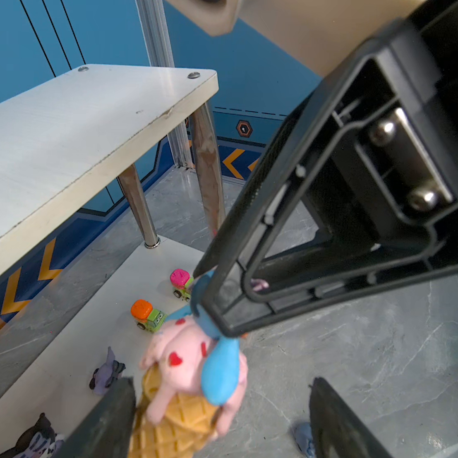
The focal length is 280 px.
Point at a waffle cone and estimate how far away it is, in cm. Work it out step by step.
Pixel: (173, 429)
Edge pixels: (134, 424), (209, 439)
Size in pixels = √((209 − 134)² + (439 − 424)²) = 76 px
Real size ≈ 2.4 cm
Distance from the camera = focal length × real size ÷ size in pixels = 280 × 2.4 ÷ 76 = 8.8 cm
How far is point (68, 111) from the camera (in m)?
0.247
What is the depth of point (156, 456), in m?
0.085
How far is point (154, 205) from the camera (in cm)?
72.2
